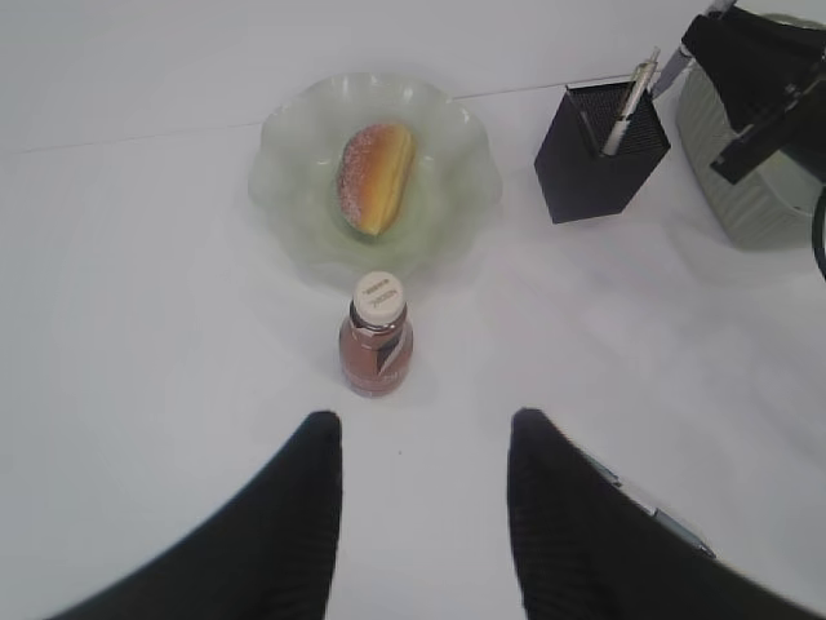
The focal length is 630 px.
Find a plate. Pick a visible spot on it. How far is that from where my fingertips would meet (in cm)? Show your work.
Where the fingertips would meet: pixel (426, 456), depth ≈ 12.0 cm
Plate: pixel (454, 184), depth ≈ 60.0 cm
Forward = object depth - fingertip depth = 60.0 - 12.0 = 48.0 cm
Right of the fingertips ≈ 3.6 cm
Down from the fingertips ≈ -13.1 cm
Total distance = sqrt(forward^2 + right^2 + down^2) = sqrt(48.0^2 + 3.6^2 + (-13.1)^2) = 49.9 cm
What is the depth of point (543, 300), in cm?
57.9
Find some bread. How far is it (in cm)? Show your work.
Pixel: (377, 160)
Edges: (339, 167), (404, 184)
Size in pixels = sqrt((404 - 339)^2 + (184 - 167)^2) = 67 px
Physical size ≈ 5.9 cm
Depth = focal length * physical size / size in pixels = 630 * 5.9 / 67 = 55.5 cm
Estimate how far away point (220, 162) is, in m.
0.61
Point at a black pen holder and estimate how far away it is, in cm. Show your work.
Pixel: (586, 184)
Edges: (536, 160), (666, 139)
Size in pixels = sqrt((666 - 536)^2 + (160 - 139)^2) = 132 px
Physical size ≈ 12.3 cm
Depth = focal length * physical size / size in pixels = 630 * 12.3 / 132 = 58.7 cm
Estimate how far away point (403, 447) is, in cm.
51.8
